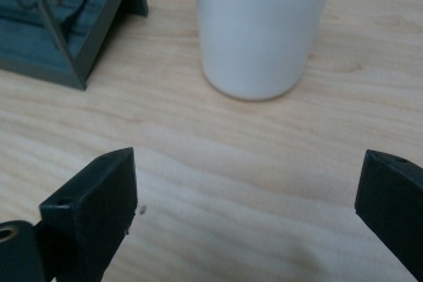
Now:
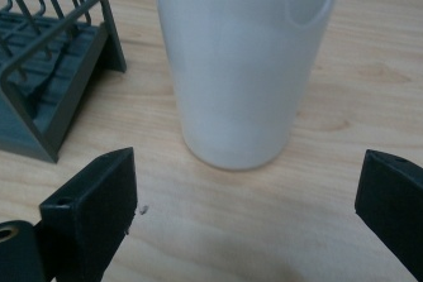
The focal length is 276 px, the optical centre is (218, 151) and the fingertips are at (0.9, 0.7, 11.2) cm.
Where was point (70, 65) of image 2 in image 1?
[97, 1]
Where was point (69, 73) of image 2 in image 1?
[96, 8]
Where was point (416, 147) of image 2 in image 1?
out of view
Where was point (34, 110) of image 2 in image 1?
[66, 38]
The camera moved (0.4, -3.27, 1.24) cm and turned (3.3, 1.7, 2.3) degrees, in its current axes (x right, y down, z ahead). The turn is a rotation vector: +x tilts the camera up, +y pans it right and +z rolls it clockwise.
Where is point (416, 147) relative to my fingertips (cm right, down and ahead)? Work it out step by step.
In image 1: out of view, so can't triangulate
Depth ≈ 17.1 cm
Right of the camera = (x − centre x) × depth / focal length = (416 − 218) × 17.1 / 276 = 12.3 cm
Down from the camera = (y − centre y) × depth / focal length = (147 − 151) × 17.1 / 276 = -0.2 cm
From the fingertips = (right, down, depth) − fingertips = (12.3, -0.2, 17.1) − (0.9, 0.7, 11.2) = (11.4, -0.9, 5.9) cm
Would closing now pinch that exact spot? no
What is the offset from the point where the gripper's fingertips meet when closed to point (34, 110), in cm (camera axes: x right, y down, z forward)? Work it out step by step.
In image 1: (66, 38)
Lens distortion: small
Corrected for the turn = (66, 38) rotated by (-3.3, -1.7, -2.3) degrees = (54, 61)
Parallax in y = 61 − 110 = -49 px
Pixels from centre = 61 − 151 = -90 px
Depth = (focal length × move down − pixels from centre × move ahead) / parallax = (276 × (-3.27) − (-90) × 1.24) / (-49) = (-902.52 − (-111.6)) / (-49) = -790.92 / (-49) = 16.1 cm
Right of the camera = (x − centre x) × depth / focal length = (34 − 218) × 16.1 / 276 = -10.7 cm
Down from the camera = (y − centre y) × depth / focal length = (110 − 151) × 16.1 / 276 = -2.4 cm
From the fingertips = (right, down, depth) − fingertips = (-10.7, -2.4, 16.1) − (0.9, 0.7, 11.2) = (-11.6, -3.1, 4.9) cm
Would closing now pinch that exact spot? no
